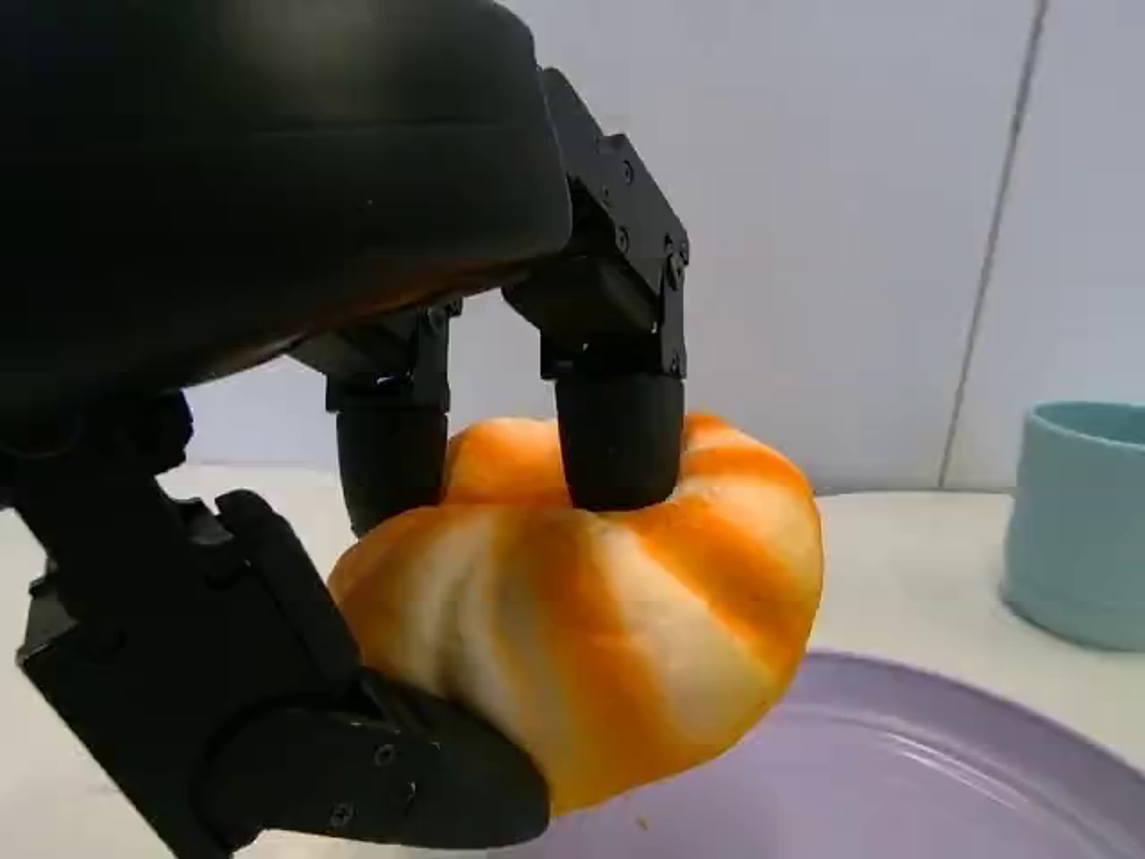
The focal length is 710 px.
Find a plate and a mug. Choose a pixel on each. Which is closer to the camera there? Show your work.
Plate: pixel (888, 761), depth ≈ 24.7 cm
Mug: pixel (1076, 541), depth ≈ 32.8 cm
Depths: 24.7 < 32.8
Closer to the camera: plate
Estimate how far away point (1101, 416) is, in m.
0.363
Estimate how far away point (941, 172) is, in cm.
43.3
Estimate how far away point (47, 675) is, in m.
0.072
